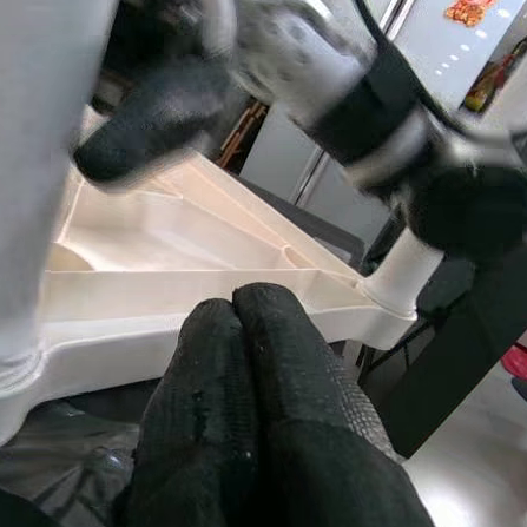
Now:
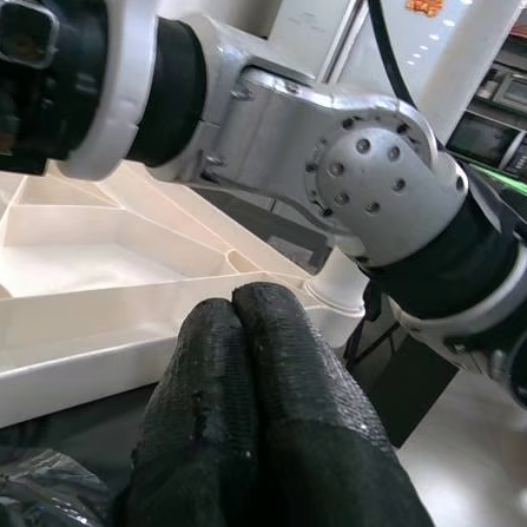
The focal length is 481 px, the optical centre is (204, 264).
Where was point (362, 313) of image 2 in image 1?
[414, 316]
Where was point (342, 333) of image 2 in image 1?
[391, 335]
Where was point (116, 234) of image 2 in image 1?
[174, 222]
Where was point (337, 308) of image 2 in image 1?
[390, 310]
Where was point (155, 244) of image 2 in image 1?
[211, 235]
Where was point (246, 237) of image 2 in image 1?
[298, 235]
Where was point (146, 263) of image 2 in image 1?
[202, 253]
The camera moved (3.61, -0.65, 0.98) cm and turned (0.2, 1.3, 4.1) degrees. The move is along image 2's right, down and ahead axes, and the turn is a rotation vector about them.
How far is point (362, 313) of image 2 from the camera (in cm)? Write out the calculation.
In image 1: (414, 316)
Lens distortion: small
Without the rotation = (414, 316) rotated by (-0.2, -1.3, -4.1) degrees = (404, 303)
Disparity in x = 404 - 362 = 42 px
Pixels from centre = 404 - 204 = 200 px
Depth = (focal length × move right - pixels from centre × move ahead) / disparity = (481 × 3.61 - 200 × 0.98) / 42 = (1736.41 - 196) / 42 = 1540.41 / 42 = 36.7 cm
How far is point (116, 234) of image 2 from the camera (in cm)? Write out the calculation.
In image 1: (174, 222)
Lens distortion: small
Without the rotation = (174, 222) rotated by (-0.2, -1.3, -4.1) degrees = (160, 226)
Disparity in x = 160 - 116 = 44 px
Pixels from centre = 160 - 204 = -44 px
Depth = (focal length × move right - pixels from centre × move ahead) / disparity = (481 × 3.61 - (-44) × 0.98) / 44 = (1736.41 - (-43.12)) / 44 = 1779.53 / 44 = 40.4 cm
